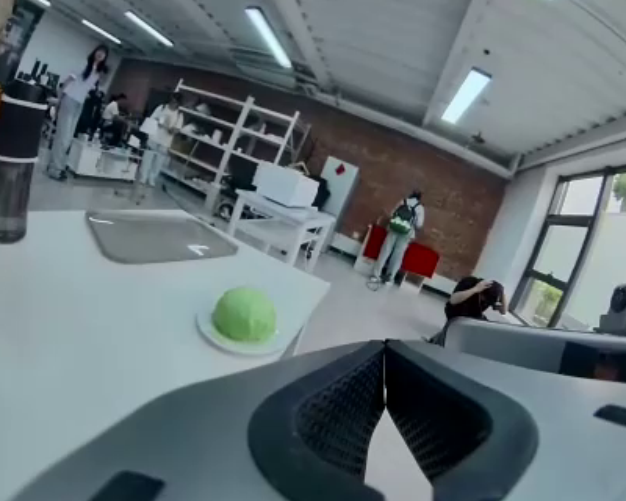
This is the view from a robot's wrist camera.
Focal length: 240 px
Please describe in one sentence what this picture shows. A black gripper is seen close up in front of a white table holding a round green object on a plate and a flat tray, with several people, shelving and a brick wall in the room beyond.
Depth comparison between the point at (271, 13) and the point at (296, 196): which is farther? The point at (271, 13) is further away.
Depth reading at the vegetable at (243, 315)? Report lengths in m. Maybe 0.36 meters.
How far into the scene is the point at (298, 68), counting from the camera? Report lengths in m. Looks like 3.57 meters.
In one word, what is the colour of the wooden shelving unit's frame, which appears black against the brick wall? White
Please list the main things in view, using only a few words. Gripper, table, green object, plate, tray, shelves, people, windows
